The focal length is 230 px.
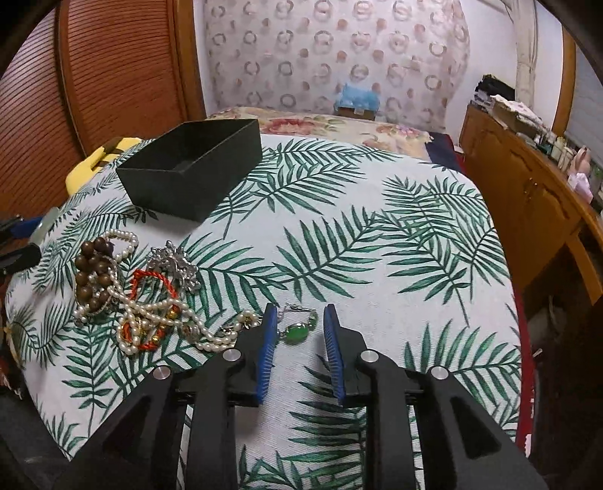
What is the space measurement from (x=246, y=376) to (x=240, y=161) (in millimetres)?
219

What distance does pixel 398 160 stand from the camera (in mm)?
271

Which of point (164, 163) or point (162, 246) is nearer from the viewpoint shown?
point (162, 246)

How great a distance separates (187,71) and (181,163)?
1298 mm

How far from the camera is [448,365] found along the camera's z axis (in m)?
0.12

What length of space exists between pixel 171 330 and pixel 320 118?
1341 mm

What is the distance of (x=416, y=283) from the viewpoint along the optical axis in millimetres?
156

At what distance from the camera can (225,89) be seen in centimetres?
176.2

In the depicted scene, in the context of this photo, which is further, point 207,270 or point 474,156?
point 474,156

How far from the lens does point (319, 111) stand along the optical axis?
1.80m

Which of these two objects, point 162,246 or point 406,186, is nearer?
point 162,246

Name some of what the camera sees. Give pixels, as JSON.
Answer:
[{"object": "green-stone silver bracelet", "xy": [298, 327]}]

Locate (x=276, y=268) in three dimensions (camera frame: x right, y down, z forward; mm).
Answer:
(-17, 10, 169)

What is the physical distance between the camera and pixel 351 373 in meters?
0.07

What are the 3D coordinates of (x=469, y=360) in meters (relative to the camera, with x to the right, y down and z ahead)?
(0.115, 0.072, 0.114)

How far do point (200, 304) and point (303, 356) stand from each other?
0.260 ft

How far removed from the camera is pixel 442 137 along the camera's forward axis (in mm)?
1056

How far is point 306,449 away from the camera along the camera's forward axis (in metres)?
0.09
